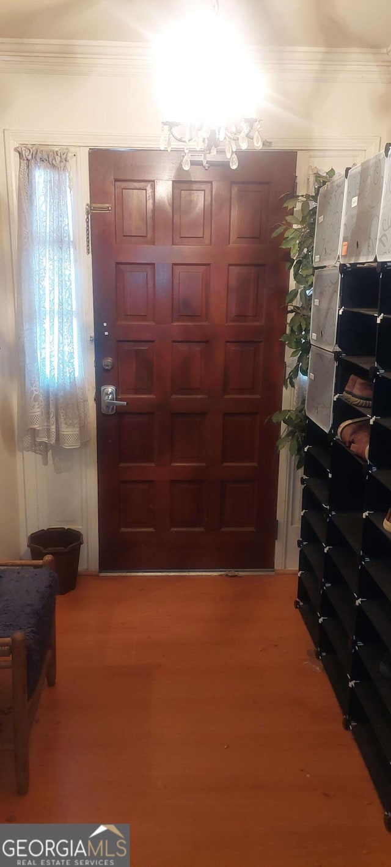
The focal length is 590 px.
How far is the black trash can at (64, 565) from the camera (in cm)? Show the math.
Edge pixels: (61, 527), (61, 595)
True size ≈ 35.8 cm
Apparent size = 595 - 527 = 68 px
Distance from the camera = focal length × true size / apparent size = 590 × 35.8 / 68 = 310.6 cm
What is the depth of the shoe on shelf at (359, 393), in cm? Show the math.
Edge pixels: (344, 387), (372, 398)
True size ≈ 10.7 cm
Apparent size = √((372 - 344)² + (398 - 387)²) = 30 px
Distance from the camera = focal length × true size / apparent size = 590 × 10.7 / 30 = 210.4 cm
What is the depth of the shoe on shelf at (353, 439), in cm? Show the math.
Edge pixels: (364, 417), (364, 460)
True size ≈ 15.3 cm
Apparent size = 460 - 417 = 43 px
Distance from the camera = focal length × true size / apparent size = 590 × 15.3 / 43 = 209.9 cm
